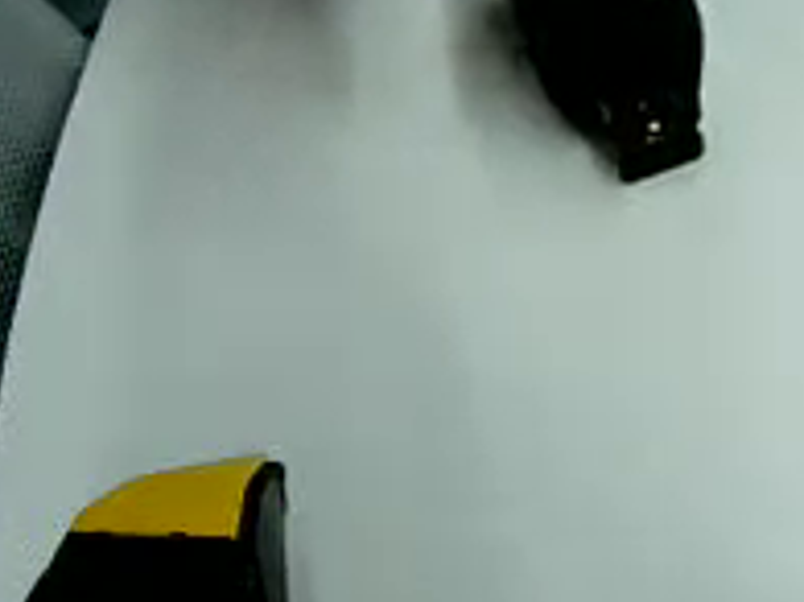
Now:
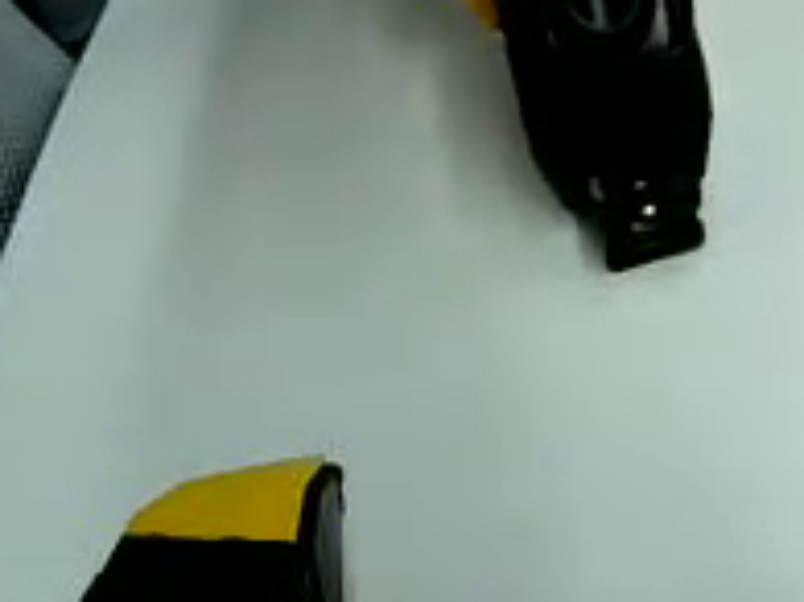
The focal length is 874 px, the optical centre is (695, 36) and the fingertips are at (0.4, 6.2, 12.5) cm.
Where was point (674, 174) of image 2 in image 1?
[674, 92]
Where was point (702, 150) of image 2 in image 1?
[696, 70]
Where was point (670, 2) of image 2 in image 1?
out of view
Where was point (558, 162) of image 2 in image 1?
[567, 92]
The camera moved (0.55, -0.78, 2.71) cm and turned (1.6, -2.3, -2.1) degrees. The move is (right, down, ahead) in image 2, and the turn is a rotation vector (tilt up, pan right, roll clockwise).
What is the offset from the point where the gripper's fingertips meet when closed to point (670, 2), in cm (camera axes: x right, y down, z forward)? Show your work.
Match in image 1: out of view, so can't triangulate
Depth by eye: about 19.4 cm
Right of the camera = (x - centre x) * depth / focal length = (670 - 695) * 19.4 / 874 = -0.6 cm
Down from the camera = (y - centre y) * depth / focal length = (2 - 36) * 19.4 / 874 = -0.8 cm
From the fingertips = (right, down, depth) - fingertips = (-0.6, -0.8, 19.4) - (0.4, 6.2, 12.5) = (-1.0, -7.0, 6.9) cm
Between the fingers? no
